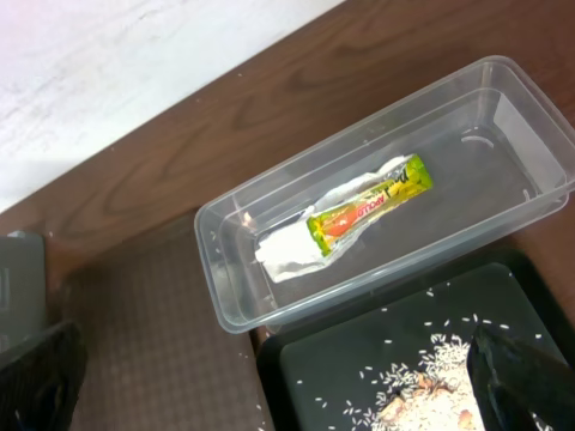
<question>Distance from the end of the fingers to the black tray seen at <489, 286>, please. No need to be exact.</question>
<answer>34 centimeters</answer>
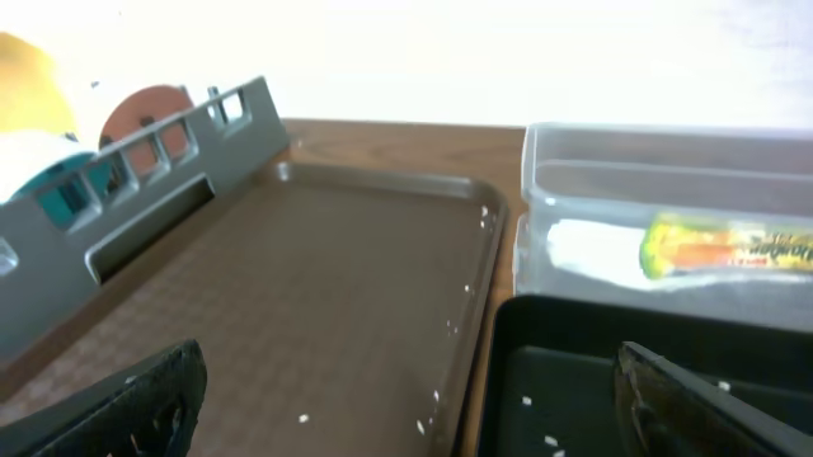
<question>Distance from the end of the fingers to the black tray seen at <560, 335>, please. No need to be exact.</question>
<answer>20 centimeters</answer>
